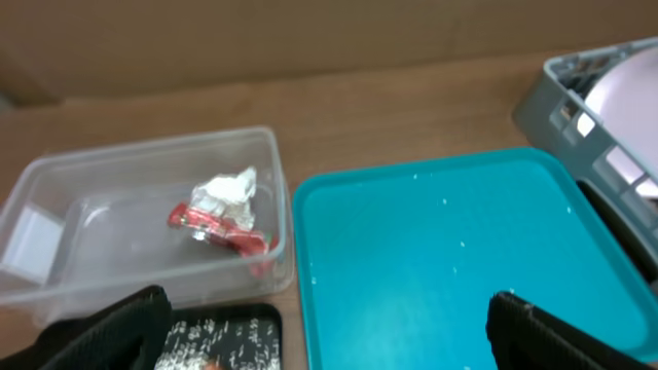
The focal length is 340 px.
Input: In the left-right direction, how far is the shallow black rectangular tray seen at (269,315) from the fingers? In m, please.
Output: Left 0.072 metres.
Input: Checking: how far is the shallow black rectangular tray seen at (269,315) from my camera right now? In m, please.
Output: 0.399 metres.
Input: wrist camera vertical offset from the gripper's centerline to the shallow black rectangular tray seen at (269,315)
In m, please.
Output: Down 0.243 metres.
